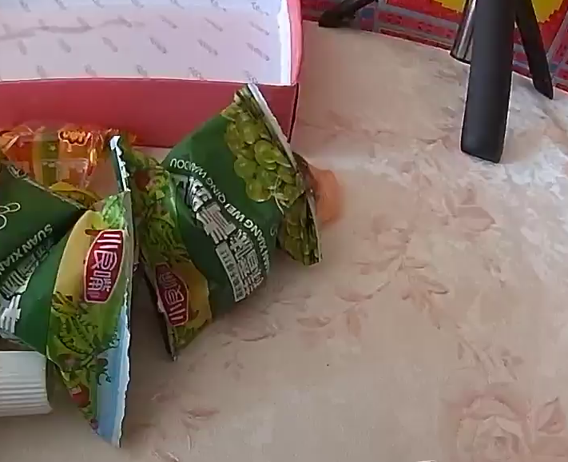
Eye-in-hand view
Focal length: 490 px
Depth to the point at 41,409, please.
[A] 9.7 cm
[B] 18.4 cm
[A] 9.7 cm
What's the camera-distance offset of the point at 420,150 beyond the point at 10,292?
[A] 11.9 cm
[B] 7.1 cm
[A] 11.9 cm
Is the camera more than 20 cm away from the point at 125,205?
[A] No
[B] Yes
[A] No
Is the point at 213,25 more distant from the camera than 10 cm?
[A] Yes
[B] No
[A] Yes
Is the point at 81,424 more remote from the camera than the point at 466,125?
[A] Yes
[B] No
[B] No
